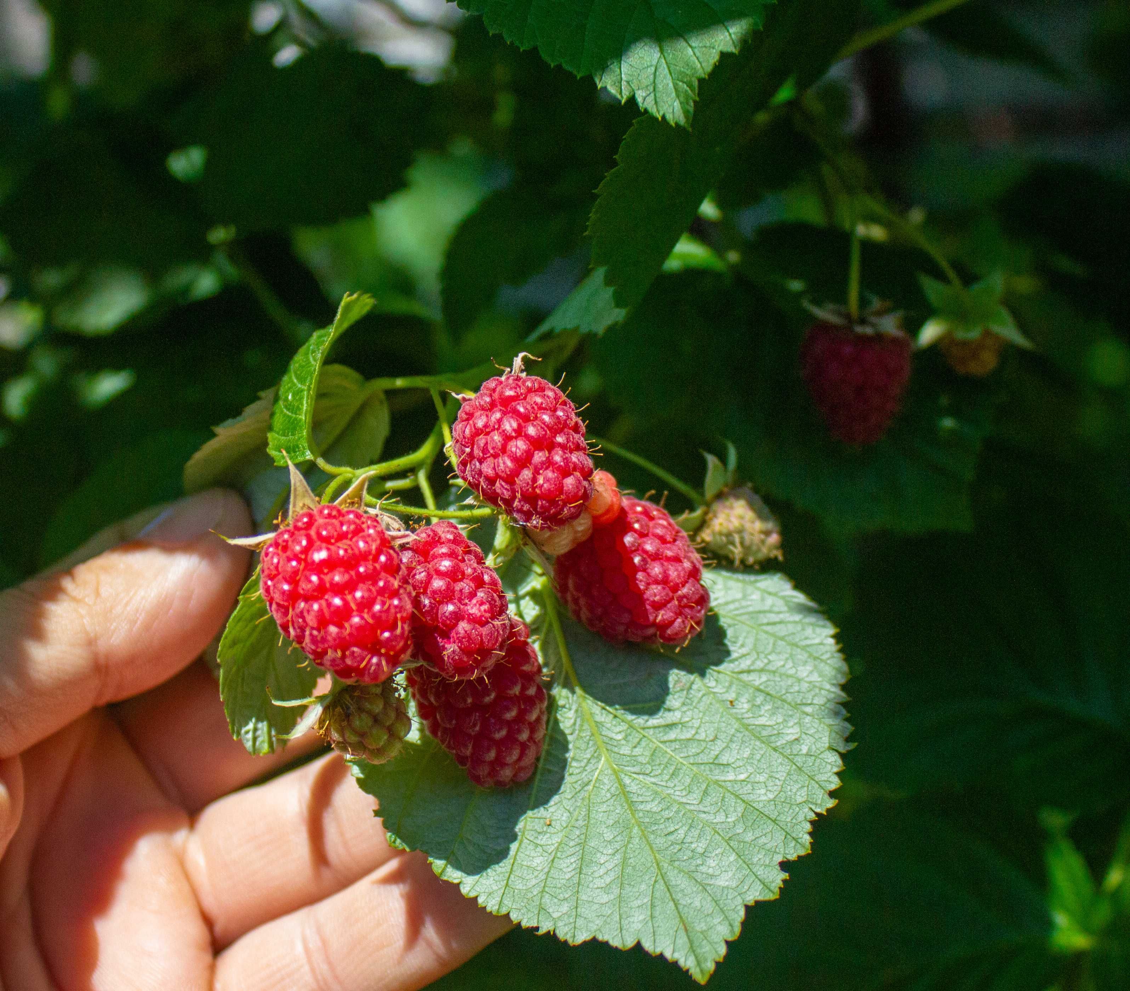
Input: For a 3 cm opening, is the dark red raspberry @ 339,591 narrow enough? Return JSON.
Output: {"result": true}
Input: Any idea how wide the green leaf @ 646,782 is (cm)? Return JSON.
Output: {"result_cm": 6.6}
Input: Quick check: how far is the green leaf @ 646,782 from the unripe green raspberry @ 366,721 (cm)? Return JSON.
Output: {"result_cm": 4.5}
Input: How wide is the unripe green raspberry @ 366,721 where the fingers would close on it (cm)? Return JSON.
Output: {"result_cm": 1.2}
